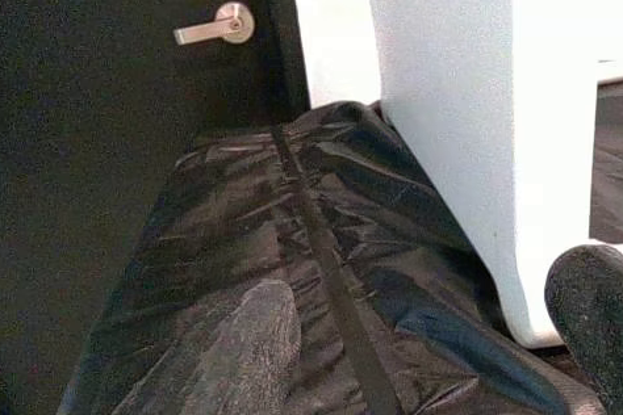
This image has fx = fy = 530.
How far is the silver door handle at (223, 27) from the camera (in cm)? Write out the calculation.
Actual span: about 10.4 cm
Edge pixels: (193, 43), (251, 14)
Apparent span = sqrt((251 - 193)^2 + (43 - 14)^2) = 65 px
Depth = focal length * actual span / apparent span = 530 * 10.4 / 65 = 84.8 cm
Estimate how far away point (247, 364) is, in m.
0.074
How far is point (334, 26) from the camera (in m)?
0.858
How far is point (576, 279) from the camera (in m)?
0.095
